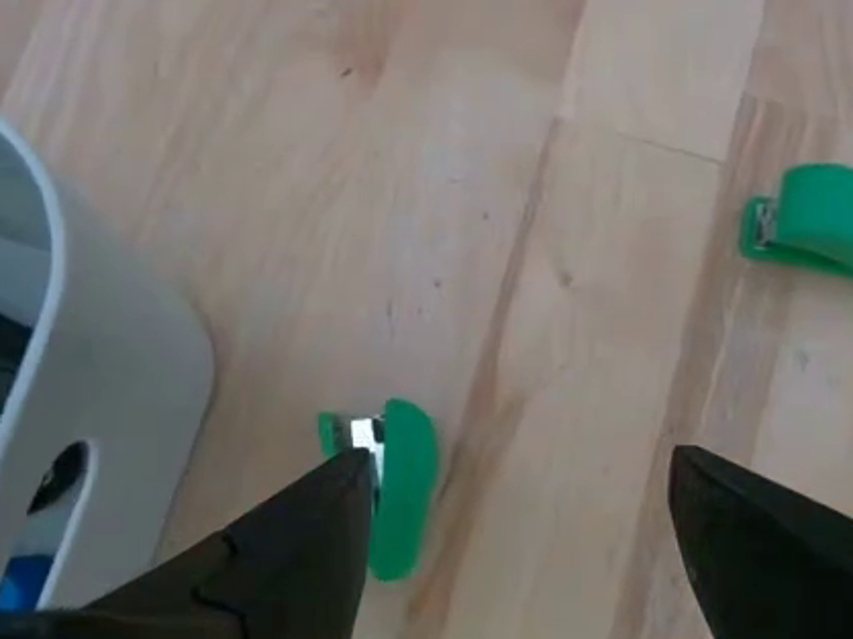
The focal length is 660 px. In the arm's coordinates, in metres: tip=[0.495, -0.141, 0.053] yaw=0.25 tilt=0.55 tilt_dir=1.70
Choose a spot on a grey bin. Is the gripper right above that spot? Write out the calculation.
Grey bin: at (41, 368)
Spot straight below the gripper: (485, 473)
Error right in the image ≈ -0.064 m
Error up in the image ≈ 0.012 m
Image right, in the arm's axes = (cos(yaw), sin(yaw)) = (cos(0.25), sin(0.25)) = (0.969, 0.247)
Image up, in the arm's axes = (-sin(yaw), cos(yaw)) = (-0.247, 0.969)
Move = error right · image right + error up · image up = -0.064 · (0.969, 0.247) + 0.012 · (-0.247, 0.969) = (-0.065, -0.004) m
New position = tip + move = (0.495, -0.141) + (-0.065, -0.004) = (0.430, -0.145) m
Length of the move = √((-0.065)² + (-0.004)²) = 0.065 m
Lined up (within 0.02 m)? 0.065 ≥ 0.02, so no
